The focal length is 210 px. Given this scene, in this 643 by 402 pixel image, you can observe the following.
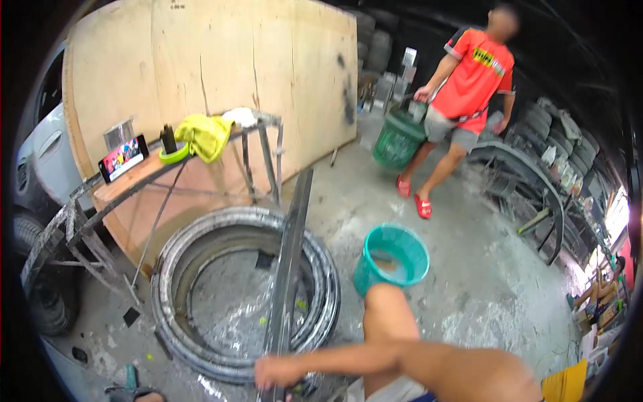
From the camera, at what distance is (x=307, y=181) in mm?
934

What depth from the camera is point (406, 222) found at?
1.241m

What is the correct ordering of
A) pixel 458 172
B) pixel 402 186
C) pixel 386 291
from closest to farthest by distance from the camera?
pixel 386 291, pixel 402 186, pixel 458 172

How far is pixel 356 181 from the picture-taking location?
150.3 cm

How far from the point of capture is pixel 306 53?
37.57 inches

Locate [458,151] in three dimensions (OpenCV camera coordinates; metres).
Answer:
(0.758, -0.349, 0.995)

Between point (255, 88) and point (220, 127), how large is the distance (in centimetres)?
47.0

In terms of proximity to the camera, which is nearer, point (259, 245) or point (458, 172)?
point (259, 245)

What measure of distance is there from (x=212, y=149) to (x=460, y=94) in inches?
47.49

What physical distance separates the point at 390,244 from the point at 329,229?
351mm

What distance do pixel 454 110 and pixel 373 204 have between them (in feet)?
2.615

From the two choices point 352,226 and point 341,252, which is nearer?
point 341,252

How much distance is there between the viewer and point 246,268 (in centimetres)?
83.8

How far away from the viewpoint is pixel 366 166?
5.455 feet

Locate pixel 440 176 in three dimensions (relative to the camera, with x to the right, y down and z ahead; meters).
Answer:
(0.701, -0.220, 1.156)

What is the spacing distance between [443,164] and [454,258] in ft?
1.938

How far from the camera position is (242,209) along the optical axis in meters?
0.768

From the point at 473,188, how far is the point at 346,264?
1.763 m

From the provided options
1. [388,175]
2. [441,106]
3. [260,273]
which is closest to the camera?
[260,273]

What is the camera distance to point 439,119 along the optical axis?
975 millimetres

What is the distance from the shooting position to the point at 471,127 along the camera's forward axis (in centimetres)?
94.7

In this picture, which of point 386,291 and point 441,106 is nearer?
point 386,291

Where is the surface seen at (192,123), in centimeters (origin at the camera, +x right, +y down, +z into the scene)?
(-36.8, -23.5, 42.8)
